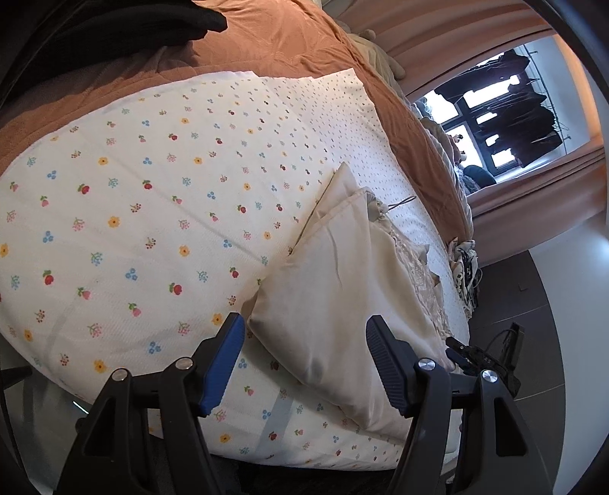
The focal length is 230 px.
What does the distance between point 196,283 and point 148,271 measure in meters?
0.030

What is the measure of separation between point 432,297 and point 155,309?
19.02 inches

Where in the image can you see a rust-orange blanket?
[267,41]

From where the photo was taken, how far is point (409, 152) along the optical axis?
726mm

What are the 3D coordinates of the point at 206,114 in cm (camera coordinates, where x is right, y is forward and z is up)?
(-8.7, 17.1, 13.1)

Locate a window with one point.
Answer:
(467, 147)

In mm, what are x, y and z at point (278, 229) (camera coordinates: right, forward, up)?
(-20, 194, 24)

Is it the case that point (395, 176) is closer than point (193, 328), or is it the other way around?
point (193, 328)

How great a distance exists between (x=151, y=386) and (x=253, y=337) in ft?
0.275

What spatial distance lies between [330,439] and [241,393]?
10.0 cm

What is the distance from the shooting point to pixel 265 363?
140mm

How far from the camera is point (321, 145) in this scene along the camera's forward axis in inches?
12.41

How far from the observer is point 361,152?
19.18 inches

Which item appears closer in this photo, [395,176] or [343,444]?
[343,444]

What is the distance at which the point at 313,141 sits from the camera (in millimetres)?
305

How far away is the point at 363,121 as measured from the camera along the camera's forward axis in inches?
23.56

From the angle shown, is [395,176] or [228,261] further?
[395,176]

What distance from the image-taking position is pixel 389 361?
0.269ft

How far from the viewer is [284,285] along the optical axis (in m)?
0.141
